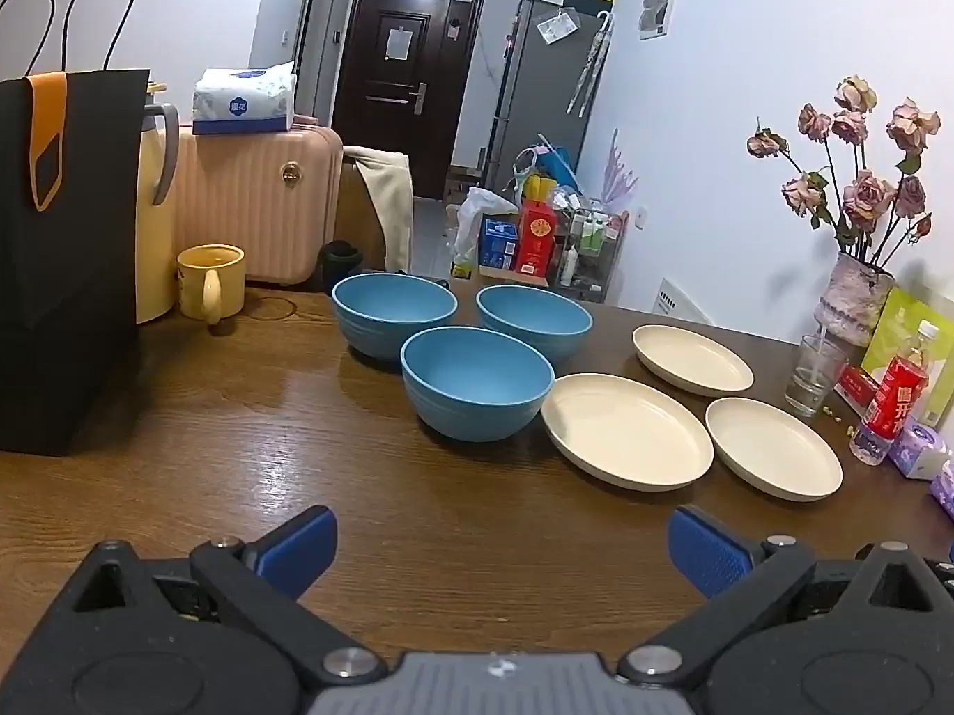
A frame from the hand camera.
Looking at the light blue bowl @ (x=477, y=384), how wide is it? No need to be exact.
Somewhere near 15 centimetres.
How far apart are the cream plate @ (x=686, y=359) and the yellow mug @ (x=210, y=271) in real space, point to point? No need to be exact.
Just about 70 centimetres.
